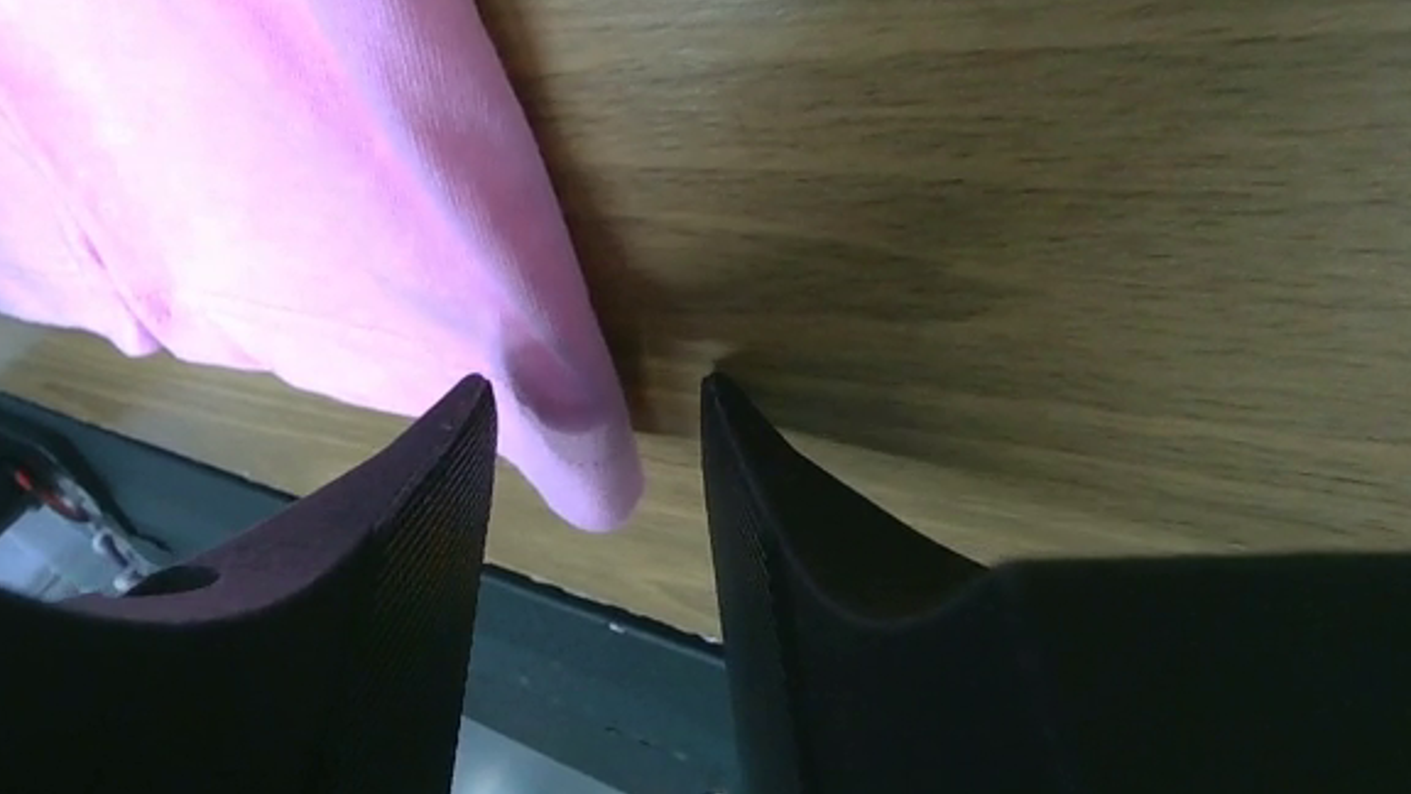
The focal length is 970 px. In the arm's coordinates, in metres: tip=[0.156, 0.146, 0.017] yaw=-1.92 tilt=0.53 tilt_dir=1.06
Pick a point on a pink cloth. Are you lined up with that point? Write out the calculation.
Pink cloth: at (172, 74)
Spot straight below the gripper: (594, 392)
Offset right in the image ≈ -0.081 m
Offset up in the image ≈ 0.031 m
Image right, in the arm's axes = (cos(yaw), sin(yaw)) = (cos(-1.92), sin(-1.92)) = (-0.342, -0.940)
Image up, in the arm's axes = (-sin(yaw), cos(yaw)) = (0.940, -0.342)
Move = offset right × image right + offset up × image up = -0.081 × (-0.342, -0.940) + 0.031 × (0.940, -0.342) = (0.057, 0.066) m
Goal = tip + move = (0.156, 0.146) + (0.057, 0.066) = (0.213, 0.212) m
Distance to move = √(0.057² + 0.066²) = 0.087 m
Lined up (within 0.02 m)? 0.087 ≥ 0.02, so no
